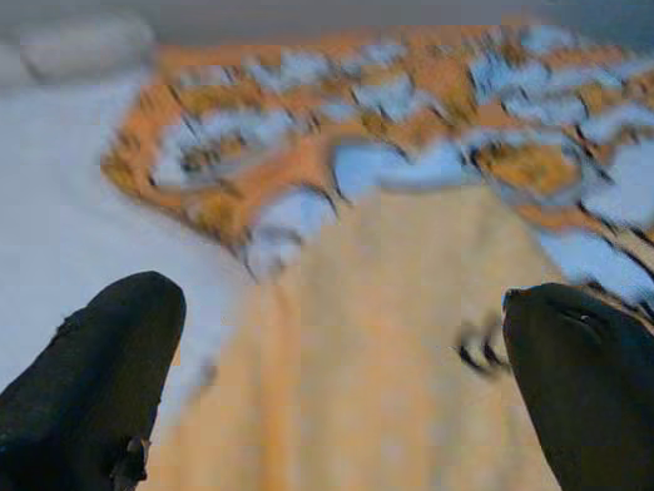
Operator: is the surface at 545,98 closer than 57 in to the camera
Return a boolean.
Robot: True
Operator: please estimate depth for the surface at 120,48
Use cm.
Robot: 102.4 cm
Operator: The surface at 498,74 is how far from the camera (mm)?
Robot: 819 mm
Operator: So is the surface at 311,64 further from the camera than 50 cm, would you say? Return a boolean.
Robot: True
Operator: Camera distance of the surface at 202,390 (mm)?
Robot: 299 mm
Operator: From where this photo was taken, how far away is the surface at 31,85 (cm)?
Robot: 100.4 cm
